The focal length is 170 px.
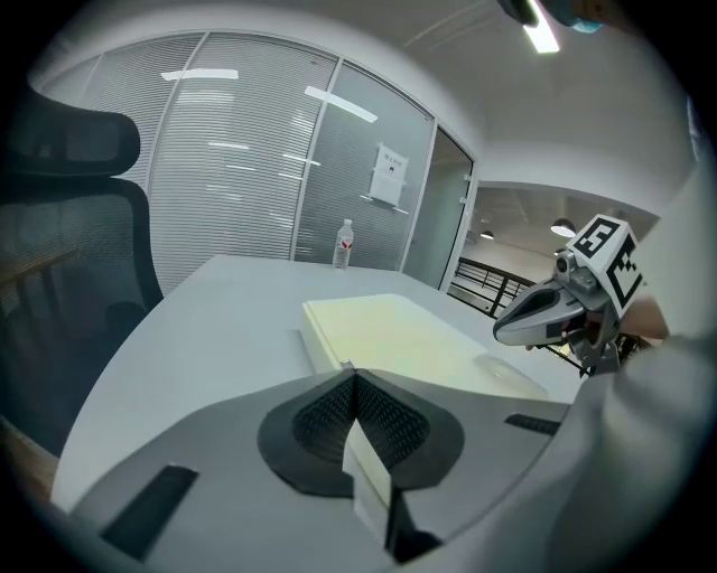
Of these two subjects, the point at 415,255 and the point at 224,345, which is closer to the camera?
the point at 224,345

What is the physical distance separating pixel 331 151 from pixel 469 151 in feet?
5.943

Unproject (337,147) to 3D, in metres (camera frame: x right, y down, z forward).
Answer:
(-0.134, -1.012, 1.003)

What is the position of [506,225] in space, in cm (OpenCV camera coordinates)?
(354.9, -147.2, 307.1)

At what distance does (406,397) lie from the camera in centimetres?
6.9

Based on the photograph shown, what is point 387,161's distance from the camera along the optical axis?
1.196 metres

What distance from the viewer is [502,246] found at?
3.338 meters

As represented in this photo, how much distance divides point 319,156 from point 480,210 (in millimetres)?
4253

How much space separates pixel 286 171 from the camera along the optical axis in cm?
93.0

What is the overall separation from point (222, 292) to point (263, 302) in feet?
0.358

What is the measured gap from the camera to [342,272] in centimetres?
73.3

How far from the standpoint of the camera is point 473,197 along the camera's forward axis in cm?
178.3

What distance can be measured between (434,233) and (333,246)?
4.259 feet

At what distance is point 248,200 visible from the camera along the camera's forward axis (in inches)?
35.23

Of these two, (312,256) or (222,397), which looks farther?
(312,256)

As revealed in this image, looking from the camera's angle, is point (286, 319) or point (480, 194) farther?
point (480, 194)

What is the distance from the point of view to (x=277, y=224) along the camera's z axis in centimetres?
103.8
